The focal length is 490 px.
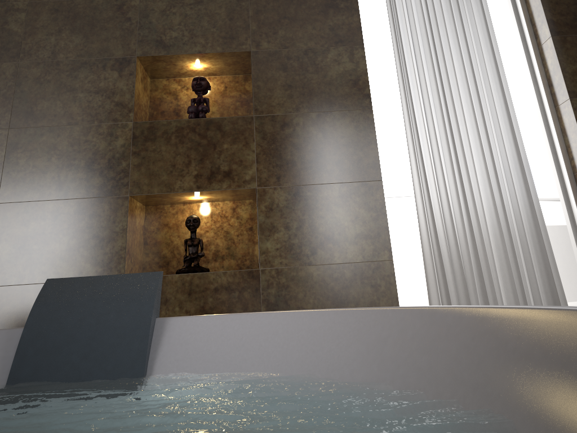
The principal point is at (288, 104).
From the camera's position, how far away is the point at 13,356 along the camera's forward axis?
1.22m

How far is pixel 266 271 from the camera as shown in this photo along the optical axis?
213cm

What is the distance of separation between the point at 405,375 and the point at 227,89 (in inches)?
81.1

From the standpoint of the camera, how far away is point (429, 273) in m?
2.08

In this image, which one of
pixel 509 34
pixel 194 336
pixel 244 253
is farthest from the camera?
pixel 509 34

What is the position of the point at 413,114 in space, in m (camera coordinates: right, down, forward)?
(0.60, 0.05, 2.34)

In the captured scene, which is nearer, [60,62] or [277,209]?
[277,209]

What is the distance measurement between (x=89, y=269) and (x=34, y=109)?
829 millimetres

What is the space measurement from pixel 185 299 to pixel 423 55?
1.63 m

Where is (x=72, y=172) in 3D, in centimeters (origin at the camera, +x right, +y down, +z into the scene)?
(-101, 32, 227)

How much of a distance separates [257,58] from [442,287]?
137 cm

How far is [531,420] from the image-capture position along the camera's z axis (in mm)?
570

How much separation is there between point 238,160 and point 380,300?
2.89 ft

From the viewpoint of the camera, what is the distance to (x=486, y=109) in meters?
2.38

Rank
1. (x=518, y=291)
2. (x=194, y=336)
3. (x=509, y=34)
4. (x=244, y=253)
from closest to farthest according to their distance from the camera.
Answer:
1. (x=194, y=336)
2. (x=518, y=291)
3. (x=244, y=253)
4. (x=509, y=34)

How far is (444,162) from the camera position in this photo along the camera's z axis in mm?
2270

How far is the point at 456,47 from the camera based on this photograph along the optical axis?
2.50m

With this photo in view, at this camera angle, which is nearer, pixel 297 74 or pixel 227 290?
pixel 227 290

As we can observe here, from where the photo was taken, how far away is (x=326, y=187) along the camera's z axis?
227cm

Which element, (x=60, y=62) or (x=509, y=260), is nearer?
(x=509, y=260)

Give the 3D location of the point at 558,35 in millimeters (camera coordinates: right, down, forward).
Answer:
(1431, -367, 2585)

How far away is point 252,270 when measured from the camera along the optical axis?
2127 mm

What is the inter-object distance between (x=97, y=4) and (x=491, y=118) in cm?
212
